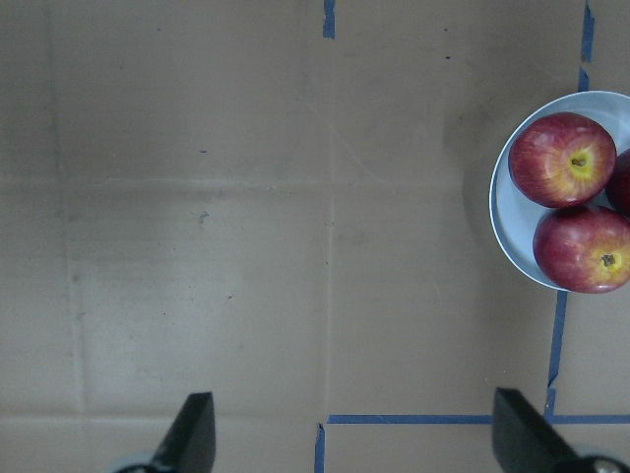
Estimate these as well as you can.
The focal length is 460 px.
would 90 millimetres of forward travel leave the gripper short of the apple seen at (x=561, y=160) yes
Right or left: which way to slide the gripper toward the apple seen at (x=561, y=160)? right
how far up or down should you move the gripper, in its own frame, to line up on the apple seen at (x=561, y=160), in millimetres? 98 up
